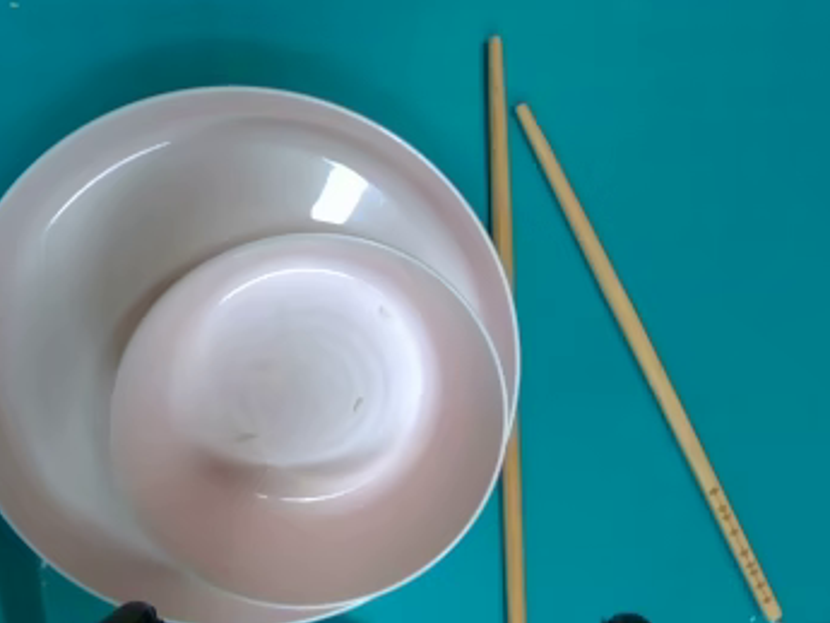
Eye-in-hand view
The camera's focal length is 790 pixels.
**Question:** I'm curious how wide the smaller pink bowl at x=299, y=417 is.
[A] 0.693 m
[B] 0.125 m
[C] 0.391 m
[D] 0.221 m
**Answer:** B

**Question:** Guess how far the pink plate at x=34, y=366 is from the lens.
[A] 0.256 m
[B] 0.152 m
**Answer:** A

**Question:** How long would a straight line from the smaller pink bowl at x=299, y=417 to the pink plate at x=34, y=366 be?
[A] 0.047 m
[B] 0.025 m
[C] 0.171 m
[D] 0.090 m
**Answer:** D

